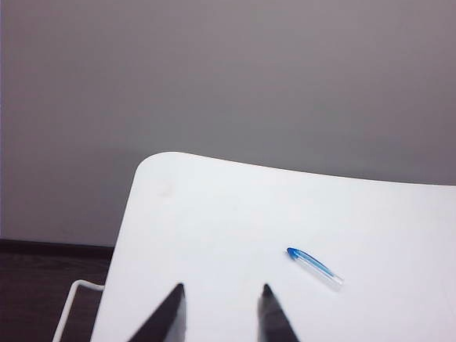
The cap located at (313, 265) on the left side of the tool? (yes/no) No.
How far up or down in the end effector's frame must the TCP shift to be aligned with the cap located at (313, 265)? The gripper should go 20.0 centimetres down.
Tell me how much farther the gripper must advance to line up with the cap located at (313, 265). Still 20.3 centimetres.
